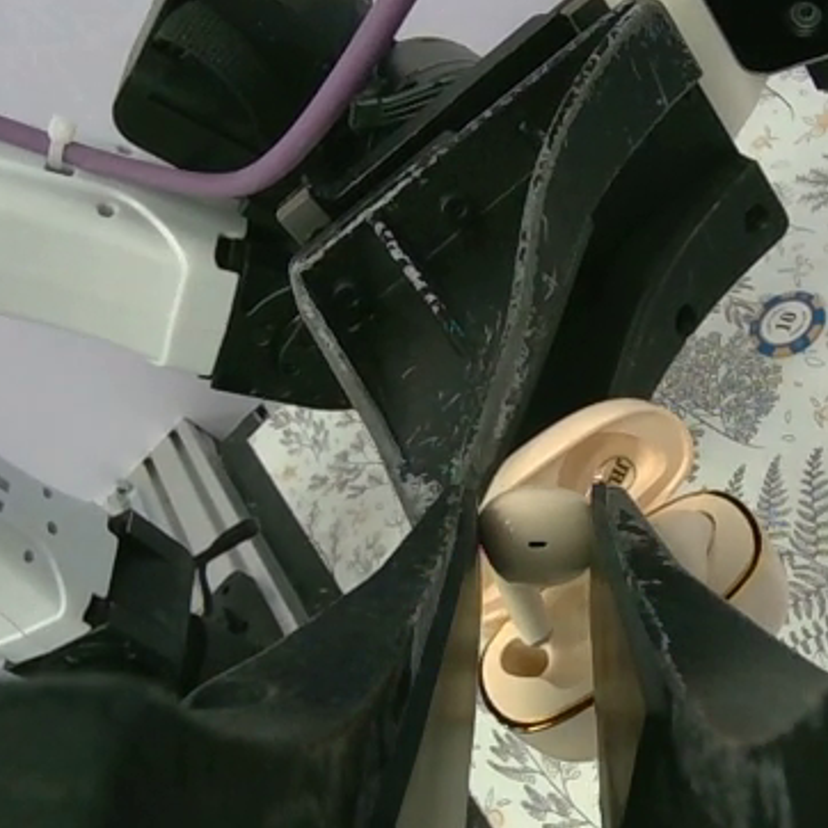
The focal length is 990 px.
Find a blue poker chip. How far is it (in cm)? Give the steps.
Pixel: (790, 323)
Opposite edges: (753, 337), (823, 311)
Span in the image = sqrt((823 - 753)**2 + (337 - 311)**2) = 75 px
Real span ~ 3.8 cm
Distance = focal length * real span / span in the image = 990 * 3.8 / 75 = 50.2 cm
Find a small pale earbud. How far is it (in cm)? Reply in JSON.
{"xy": [534, 522], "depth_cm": 14.4}
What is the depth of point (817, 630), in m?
0.406
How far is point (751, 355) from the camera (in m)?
0.509
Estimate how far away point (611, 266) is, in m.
0.230
